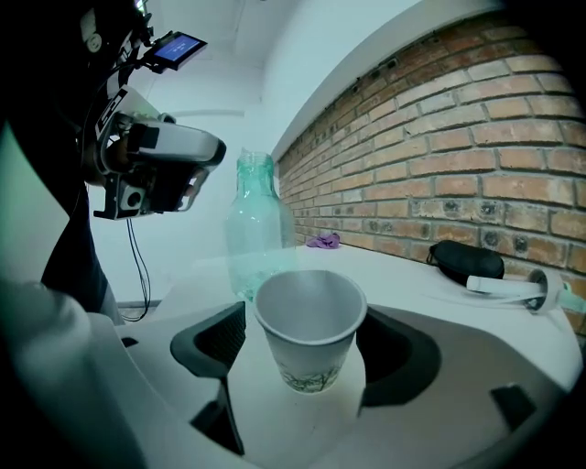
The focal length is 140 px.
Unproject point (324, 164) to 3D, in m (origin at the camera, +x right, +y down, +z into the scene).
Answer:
(0.156, -0.383, 0.671)

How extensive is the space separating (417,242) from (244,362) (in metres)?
0.46

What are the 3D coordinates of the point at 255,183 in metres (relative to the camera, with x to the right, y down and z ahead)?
(-0.060, -0.083, 0.202)

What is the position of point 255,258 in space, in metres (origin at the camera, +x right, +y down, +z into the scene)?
(-0.059, 0.033, 0.204)

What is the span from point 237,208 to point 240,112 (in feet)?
5.95

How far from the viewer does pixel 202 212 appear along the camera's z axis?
1.26m

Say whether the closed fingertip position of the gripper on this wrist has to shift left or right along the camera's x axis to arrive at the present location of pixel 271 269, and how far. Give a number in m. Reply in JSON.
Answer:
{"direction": "left", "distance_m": 0.029}

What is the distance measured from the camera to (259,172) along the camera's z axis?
20.1 cm

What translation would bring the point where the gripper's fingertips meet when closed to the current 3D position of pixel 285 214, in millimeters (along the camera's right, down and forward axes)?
(-8, -88, 107)

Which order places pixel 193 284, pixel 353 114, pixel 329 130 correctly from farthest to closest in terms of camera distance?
pixel 329 130 > pixel 353 114 > pixel 193 284

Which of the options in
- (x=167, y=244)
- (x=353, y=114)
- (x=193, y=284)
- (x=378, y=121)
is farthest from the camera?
(x=167, y=244)

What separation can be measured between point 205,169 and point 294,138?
3.143ft

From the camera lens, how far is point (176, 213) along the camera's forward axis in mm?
1149

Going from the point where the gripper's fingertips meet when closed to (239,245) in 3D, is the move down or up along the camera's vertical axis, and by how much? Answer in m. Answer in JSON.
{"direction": "up", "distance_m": 0.041}

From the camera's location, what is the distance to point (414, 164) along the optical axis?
291 mm

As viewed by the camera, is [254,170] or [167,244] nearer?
[254,170]

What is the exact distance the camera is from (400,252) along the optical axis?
36.7 cm

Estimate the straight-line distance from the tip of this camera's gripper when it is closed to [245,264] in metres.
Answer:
0.12

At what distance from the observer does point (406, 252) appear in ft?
1.15

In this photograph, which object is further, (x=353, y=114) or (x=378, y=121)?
(x=353, y=114)

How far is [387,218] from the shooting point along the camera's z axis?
40.0 centimetres

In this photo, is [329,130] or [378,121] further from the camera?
[329,130]

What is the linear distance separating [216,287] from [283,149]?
3.594ft

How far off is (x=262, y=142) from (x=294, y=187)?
84.8 cm

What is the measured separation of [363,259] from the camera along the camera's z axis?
0.40 m

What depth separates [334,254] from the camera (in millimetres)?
472

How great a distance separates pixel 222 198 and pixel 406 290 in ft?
5.12
